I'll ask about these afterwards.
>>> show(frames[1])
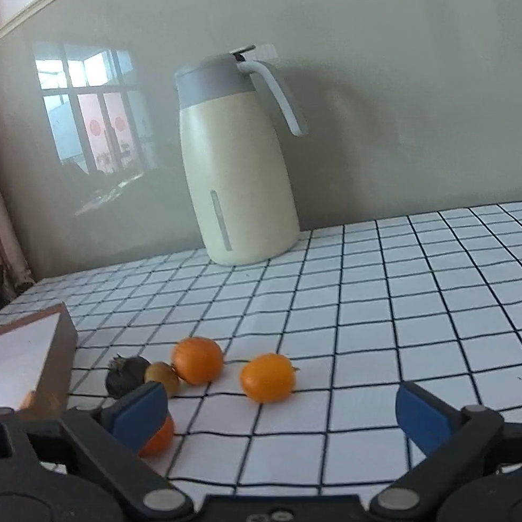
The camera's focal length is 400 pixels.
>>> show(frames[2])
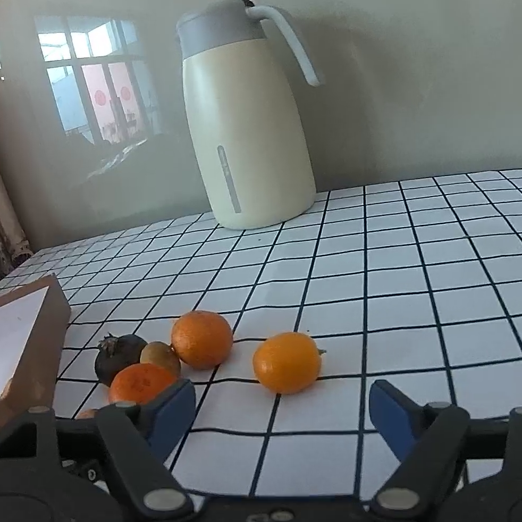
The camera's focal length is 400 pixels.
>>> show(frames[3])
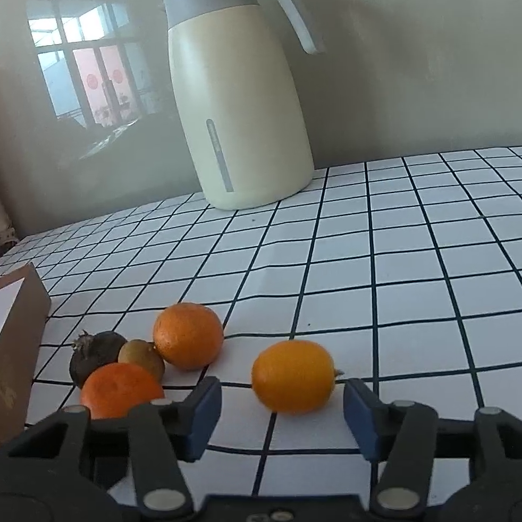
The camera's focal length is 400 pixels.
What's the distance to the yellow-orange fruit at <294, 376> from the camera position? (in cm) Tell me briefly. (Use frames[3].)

Estimated at 14.6 cm.

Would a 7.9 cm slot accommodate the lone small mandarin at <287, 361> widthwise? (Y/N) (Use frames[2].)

Y

